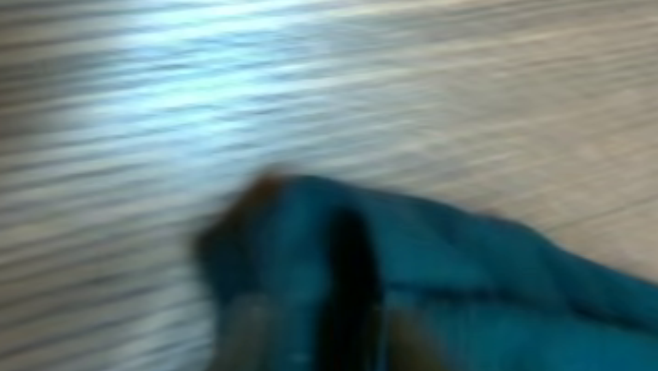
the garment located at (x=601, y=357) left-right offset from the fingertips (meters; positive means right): +0.088
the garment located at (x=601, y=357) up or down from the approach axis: down
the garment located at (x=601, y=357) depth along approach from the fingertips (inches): 2.6
